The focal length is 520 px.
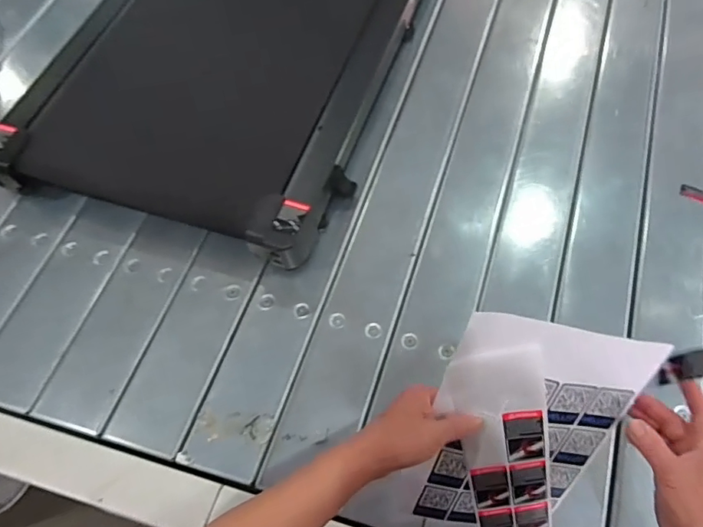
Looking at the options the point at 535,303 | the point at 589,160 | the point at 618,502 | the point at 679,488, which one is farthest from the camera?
the point at 589,160

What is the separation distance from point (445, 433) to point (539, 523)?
0.671ft

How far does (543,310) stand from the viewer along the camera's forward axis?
69.3cm

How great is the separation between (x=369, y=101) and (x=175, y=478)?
62.7 centimetres

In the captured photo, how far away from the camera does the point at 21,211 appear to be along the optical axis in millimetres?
846

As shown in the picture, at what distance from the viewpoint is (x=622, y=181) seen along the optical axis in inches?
31.63

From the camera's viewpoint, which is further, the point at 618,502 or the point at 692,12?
the point at 692,12

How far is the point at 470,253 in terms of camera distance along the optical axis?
743 millimetres

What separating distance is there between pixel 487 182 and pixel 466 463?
1.510 ft

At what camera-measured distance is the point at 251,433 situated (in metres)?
0.63

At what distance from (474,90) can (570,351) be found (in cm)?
63.6

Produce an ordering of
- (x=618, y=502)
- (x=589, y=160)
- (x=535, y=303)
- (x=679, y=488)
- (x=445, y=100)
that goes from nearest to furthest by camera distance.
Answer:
1. (x=679, y=488)
2. (x=618, y=502)
3. (x=535, y=303)
4. (x=589, y=160)
5. (x=445, y=100)

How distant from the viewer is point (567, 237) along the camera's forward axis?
2.459ft

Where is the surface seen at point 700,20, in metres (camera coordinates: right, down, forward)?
(0.664, -0.457, 0.994)

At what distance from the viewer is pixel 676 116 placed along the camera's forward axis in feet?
2.89

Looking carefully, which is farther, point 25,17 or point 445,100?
point 25,17

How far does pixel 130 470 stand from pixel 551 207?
665mm

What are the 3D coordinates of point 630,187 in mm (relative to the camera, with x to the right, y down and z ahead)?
(434, -116, 795)

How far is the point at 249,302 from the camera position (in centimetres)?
72.6

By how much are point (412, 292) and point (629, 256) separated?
0.32 meters

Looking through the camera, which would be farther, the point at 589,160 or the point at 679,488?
the point at 589,160

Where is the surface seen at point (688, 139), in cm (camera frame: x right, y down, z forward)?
(55.4, -20.2, 84.3)

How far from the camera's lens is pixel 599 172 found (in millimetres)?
814
